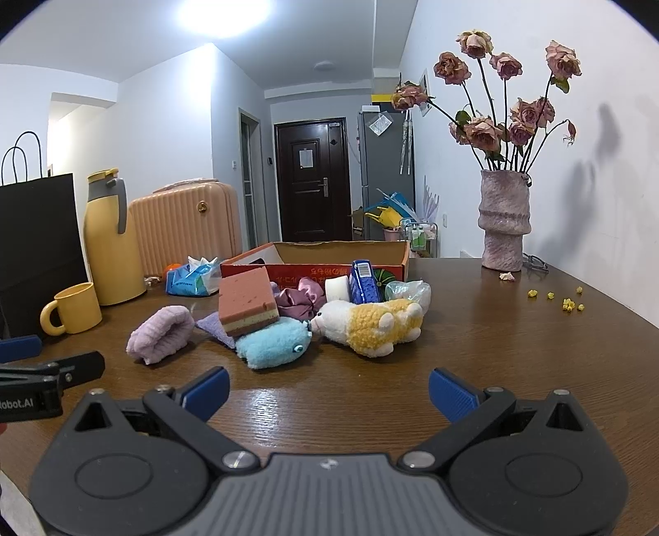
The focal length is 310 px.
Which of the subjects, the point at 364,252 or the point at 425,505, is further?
the point at 364,252

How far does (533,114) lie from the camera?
1.425ft

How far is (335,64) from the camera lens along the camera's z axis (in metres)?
3.243

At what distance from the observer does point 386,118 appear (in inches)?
110.11

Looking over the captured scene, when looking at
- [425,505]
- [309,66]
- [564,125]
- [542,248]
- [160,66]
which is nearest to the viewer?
[425,505]

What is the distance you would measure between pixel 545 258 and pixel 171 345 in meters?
0.944

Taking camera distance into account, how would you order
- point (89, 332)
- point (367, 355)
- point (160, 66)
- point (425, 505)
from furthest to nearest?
1. point (160, 66)
2. point (89, 332)
3. point (367, 355)
4. point (425, 505)

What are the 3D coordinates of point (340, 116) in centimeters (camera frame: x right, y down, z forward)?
(15.6, -289.6, 433.3)

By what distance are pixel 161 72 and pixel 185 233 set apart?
318.9 centimetres

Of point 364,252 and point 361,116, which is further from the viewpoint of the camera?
point 361,116

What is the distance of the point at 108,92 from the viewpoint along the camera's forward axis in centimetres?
226.6

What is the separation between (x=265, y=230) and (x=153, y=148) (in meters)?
2.039

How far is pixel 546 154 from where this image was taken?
65.0 cm

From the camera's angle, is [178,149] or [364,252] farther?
[178,149]

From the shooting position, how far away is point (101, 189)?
519 millimetres

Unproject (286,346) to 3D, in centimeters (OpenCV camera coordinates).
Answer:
(-4.8, 5.5, 33.3)

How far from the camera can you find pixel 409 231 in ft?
6.918

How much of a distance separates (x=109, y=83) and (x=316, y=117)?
3.238 meters

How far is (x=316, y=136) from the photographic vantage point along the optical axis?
177.54 inches

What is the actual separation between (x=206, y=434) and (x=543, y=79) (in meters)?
1.039

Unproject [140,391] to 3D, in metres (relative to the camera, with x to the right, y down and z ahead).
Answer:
(-0.217, 0.108, 0.290)

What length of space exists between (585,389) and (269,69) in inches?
177.68

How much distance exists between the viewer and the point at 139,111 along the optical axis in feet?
8.090
